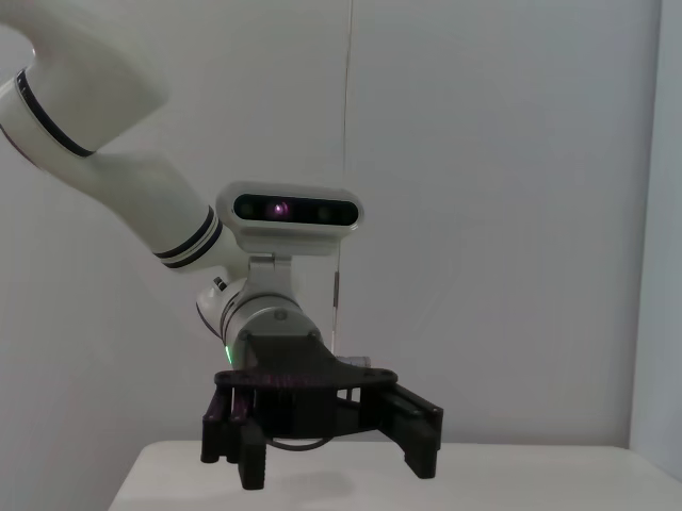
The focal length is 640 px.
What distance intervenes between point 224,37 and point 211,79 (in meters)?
0.049

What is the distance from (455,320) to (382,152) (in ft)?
0.745

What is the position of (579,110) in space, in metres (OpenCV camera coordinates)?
(0.281, -0.179, 0.793)

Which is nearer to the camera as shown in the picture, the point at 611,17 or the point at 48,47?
the point at 48,47

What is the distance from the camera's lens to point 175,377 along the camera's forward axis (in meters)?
0.779

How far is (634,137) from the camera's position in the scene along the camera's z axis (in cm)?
80.3

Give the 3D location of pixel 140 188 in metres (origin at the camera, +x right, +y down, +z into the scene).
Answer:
(-0.143, -0.047, 0.446)

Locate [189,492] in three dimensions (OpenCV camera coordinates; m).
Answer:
(-0.160, 0.238, 0.656)

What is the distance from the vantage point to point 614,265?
0.818 meters

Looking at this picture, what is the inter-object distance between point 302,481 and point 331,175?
0.347m

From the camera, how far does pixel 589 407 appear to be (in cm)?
83.5

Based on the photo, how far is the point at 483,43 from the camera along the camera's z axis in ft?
2.543

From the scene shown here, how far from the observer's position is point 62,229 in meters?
0.745

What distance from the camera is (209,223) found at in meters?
0.488

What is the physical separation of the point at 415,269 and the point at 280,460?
10.76 inches

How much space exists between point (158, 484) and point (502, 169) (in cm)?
52.8

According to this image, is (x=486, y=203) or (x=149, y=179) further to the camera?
(x=486, y=203)

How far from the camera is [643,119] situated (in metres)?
0.802

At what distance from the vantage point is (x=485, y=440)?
2.709 ft

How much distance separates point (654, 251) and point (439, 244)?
0.855 feet
